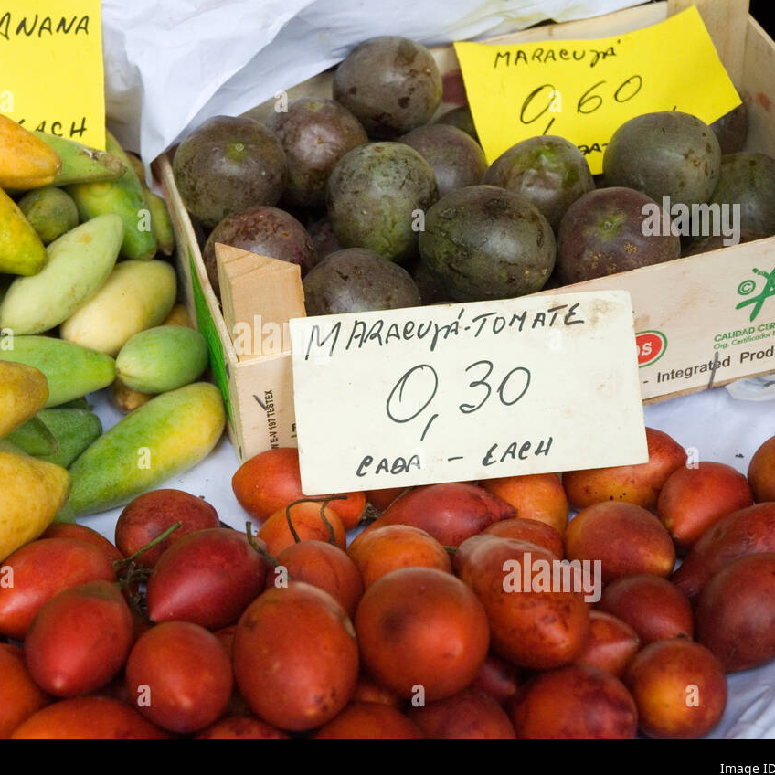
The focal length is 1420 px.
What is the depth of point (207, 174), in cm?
69.5
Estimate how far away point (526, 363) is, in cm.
60.1
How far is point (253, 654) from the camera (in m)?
0.48
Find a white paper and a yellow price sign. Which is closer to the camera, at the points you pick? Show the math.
White paper: pixel (465, 390), depth ≈ 59.8 cm
Yellow price sign: pixel (594, 83), depth ≈ 77.2 cm
Comparison: 59.8 < 77.2
Answer: white paper
